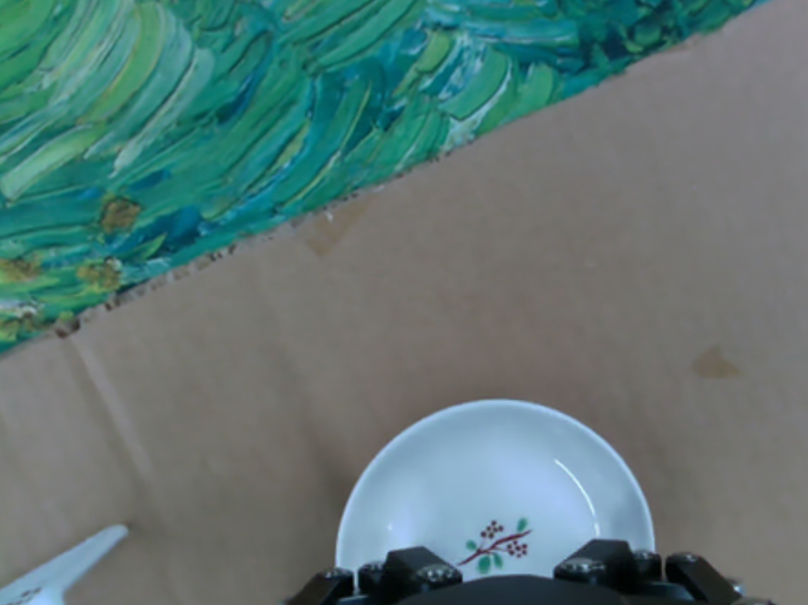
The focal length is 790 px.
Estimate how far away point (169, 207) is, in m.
0.27
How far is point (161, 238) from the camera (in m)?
0.28
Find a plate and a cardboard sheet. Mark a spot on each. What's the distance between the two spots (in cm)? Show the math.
Plate: pixel (498, 483), depth ≈ 25.6 cm
Cardboard sheet: pixel (794, 209), depth ≈ 29.4 cm
Gap across the image ≈ 14.3 cm
Depth gap = 29.4 − 25.6 = 3.8 cm
Straight-line distance = √(gap across the image² + depth gap²) = √(14.3² + 3.8²) = 14.8 cm
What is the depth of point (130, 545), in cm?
27.4
